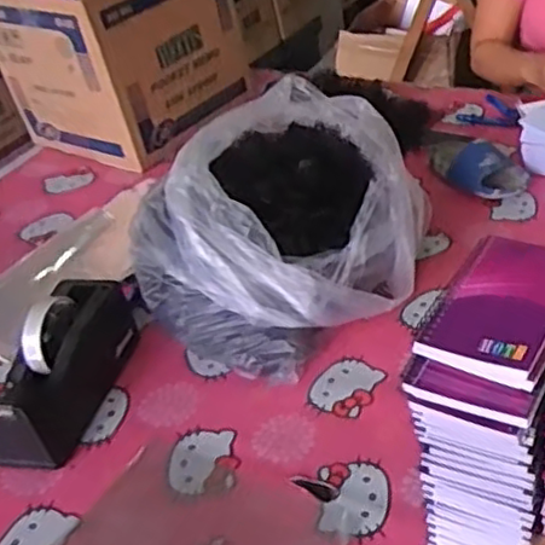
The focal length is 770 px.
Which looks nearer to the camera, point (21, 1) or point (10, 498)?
point (10, 498)

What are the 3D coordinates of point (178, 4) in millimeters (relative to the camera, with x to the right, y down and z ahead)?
(-159, -462, 1337)

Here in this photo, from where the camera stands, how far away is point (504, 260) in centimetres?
55.9

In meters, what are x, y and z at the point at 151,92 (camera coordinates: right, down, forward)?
(-0.204, -0.312, 1.360)

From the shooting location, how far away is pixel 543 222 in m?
1.033

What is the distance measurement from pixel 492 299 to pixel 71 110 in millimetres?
1077

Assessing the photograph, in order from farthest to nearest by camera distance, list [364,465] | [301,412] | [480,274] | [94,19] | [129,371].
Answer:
[94,19] → [129,371] → [301,412] → [364,465] → [480,274]

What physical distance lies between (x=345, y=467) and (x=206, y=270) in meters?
0.263

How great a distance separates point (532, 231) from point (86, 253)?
0.649 meters

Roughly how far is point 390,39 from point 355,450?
7.415 ft

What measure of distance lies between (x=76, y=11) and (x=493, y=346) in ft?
3.159

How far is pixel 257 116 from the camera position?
3.303ft

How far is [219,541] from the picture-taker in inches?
29.27

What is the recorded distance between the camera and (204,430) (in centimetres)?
85.8

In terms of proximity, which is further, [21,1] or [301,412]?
[21,1]

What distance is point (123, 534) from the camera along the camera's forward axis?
0.774 m

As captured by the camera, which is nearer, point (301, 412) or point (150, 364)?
point (301, 412)

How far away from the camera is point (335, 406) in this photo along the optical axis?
840 millimetres

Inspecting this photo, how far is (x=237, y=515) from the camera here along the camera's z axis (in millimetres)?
764

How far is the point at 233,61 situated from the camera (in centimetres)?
147.5

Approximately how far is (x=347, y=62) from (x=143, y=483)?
7.460ft

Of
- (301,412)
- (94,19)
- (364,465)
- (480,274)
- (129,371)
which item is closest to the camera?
(480,274)

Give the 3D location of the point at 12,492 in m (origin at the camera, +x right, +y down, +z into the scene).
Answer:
(-0.257, 0.221, 0.849)
